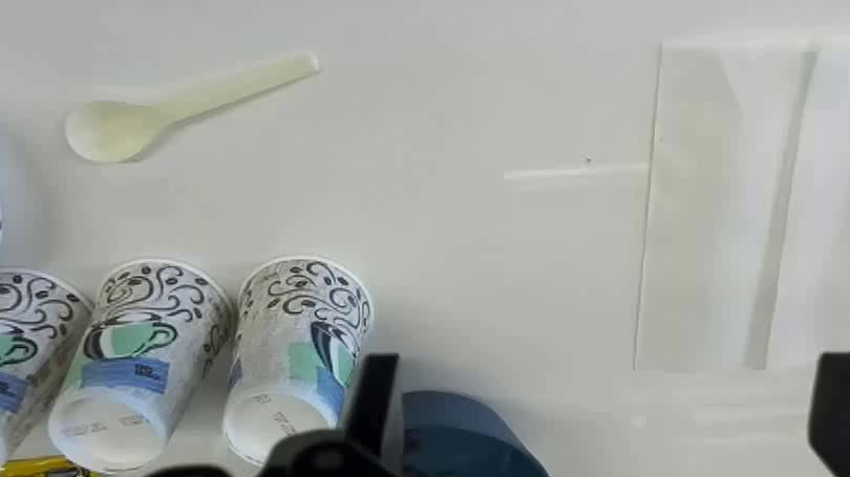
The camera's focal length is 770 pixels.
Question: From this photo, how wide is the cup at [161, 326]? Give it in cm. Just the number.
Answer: 6.9

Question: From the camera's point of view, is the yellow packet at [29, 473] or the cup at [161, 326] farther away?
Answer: yellow packet

